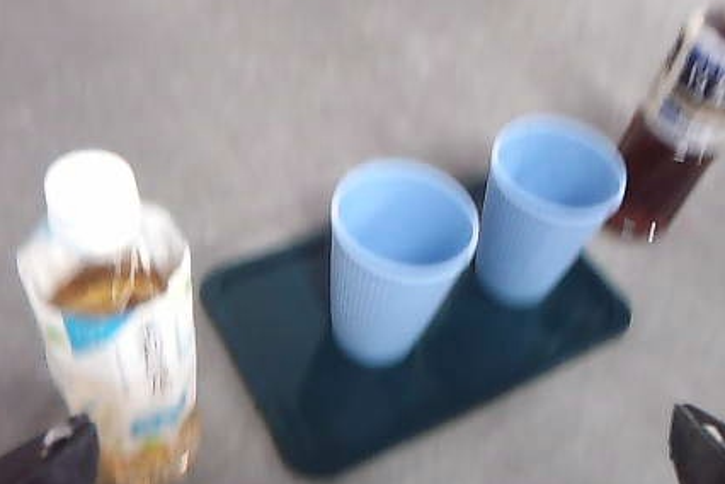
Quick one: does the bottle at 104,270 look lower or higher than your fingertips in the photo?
higher

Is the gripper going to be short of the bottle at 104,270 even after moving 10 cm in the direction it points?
yes

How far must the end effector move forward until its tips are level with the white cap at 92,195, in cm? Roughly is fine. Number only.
16

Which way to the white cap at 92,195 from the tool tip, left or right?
left

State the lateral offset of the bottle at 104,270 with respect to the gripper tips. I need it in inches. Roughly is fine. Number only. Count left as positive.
4

